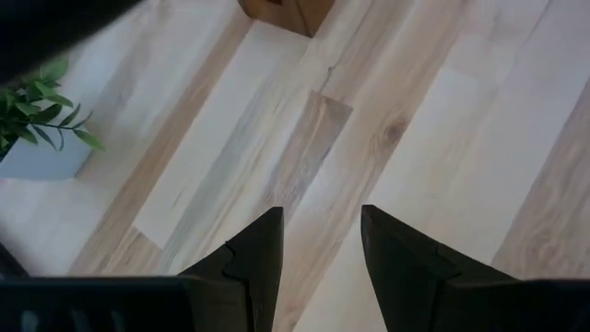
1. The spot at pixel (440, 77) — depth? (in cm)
About 22.5 centimetres.
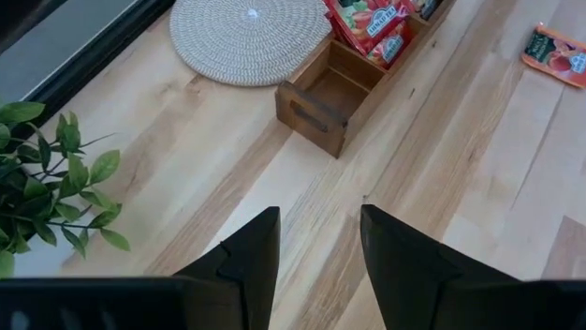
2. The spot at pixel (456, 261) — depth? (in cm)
About 6.5 centimetres.
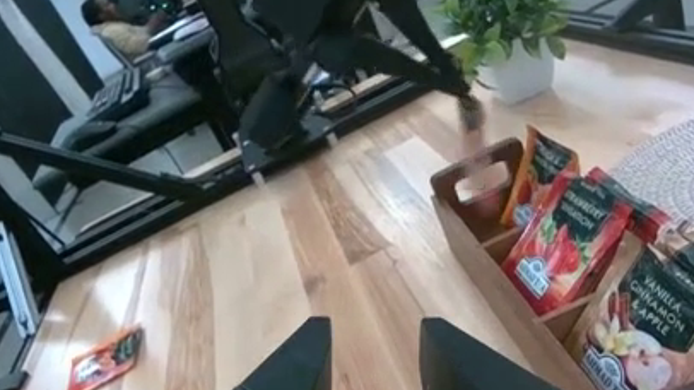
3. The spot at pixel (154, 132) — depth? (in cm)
About 105.6 centimetres.
